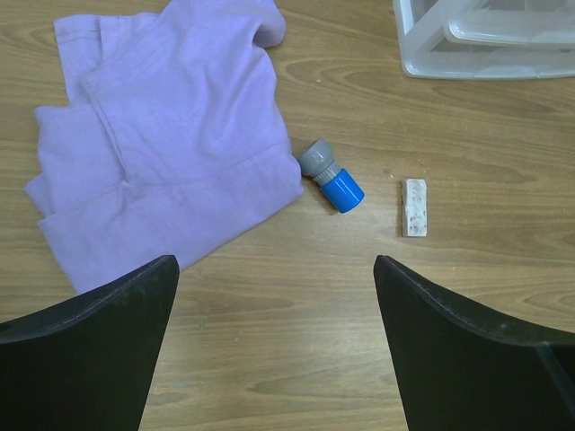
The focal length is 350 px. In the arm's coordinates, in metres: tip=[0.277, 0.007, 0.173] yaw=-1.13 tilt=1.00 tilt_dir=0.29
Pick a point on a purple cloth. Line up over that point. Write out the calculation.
Purple cloth: pixel (166, 159)
Where the gripper would land: (240, 261)
Offset right in the picture ≈ -0.060 m
Offset up in the picture ≈ 0.077 m
Picture right, in the arm's axes = (cos(yaw), sin(yaw)) = (cos(-1.13), sin(-1.13)) = (0.427, -0.904)
Picture up, in the arm's axes = (-sin(yaw), cos(yaw)) = (0.904, 0.427)
Move = offset right × picture right + offset up × picture up = -0.060 × (0.427, -0.904) + 0.077 × (0.904, 0.427) = (0.044, 0.087) m
Target = tip + move = (0.277, 0.007) + (0.044, 0.087) = (0.321, 0.094) m
Length of the move = √(0.044² + 0.087²) = 0.097 m
Lined up to begin with (within 0.02 m)? 0.097 ≥ 0.02, so no
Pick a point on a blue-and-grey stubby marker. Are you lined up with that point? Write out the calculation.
Blue-and-grey stubby marker: pixel (318, 163)
Where the gripper would land: (240, 261)
Offset right in the picture ≈ 0.060 m
Offset up in the picture ≈ 0.081 m
Picture right, in the arm's axes = (cos(yaw), sin(yaw)) = (cos(-1.13), sin(-1.13)) = (0.427, -0.904)
Picture up, in the arm's axes = (-sin(yaw), cos(yaw)) = (0.904, 0.427)
Move = offset right × picture right + offset up × picture up = 0.060 × (0.427, -0.904) + 0.081 × (0.904, 0.427) = (0.099, -0.020) m
Target = tip + move = (0.277, 0.007) + (0.099, -0.020) = (0.376, -0.013) m
Length of the move = √(0.099² + (-0.020)²) = 0.101 m
Lined up (within 0.02 m)? 0.101 ≥ 0.02, so no
